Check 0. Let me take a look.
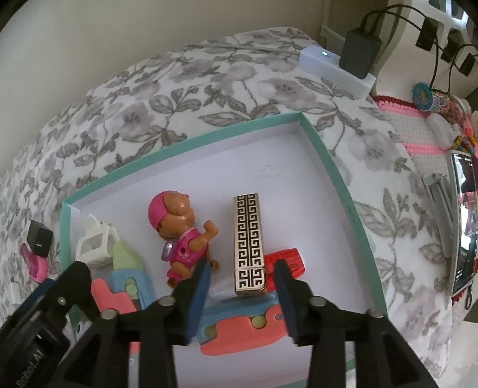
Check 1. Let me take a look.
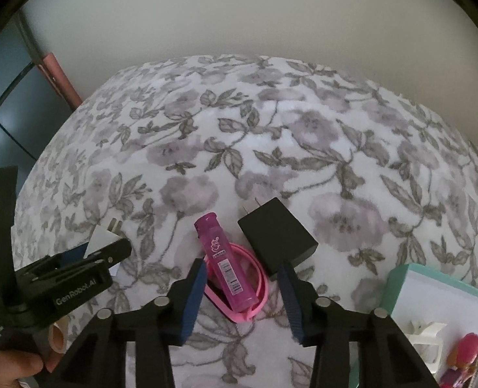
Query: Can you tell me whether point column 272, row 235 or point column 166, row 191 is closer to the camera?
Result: Point column 272, row 235.
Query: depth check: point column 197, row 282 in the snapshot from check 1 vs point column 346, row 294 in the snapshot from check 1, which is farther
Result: Point column 346, row 294 in the snapshot from check 1.
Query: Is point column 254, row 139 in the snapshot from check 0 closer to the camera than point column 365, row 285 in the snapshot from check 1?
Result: No.
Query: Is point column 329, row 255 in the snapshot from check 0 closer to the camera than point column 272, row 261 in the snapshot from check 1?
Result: No.
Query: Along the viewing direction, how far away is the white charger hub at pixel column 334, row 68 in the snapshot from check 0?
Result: 22.0 centimetres.
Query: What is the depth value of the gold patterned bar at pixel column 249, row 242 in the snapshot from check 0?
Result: 13.8 centimetres.
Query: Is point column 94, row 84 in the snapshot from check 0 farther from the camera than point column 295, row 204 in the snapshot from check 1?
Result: Yes.
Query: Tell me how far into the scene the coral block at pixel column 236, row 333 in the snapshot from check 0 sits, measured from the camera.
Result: 11.9 centimetres.
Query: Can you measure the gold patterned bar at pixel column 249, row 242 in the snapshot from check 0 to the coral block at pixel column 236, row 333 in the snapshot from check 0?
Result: 6.9 centimetres.
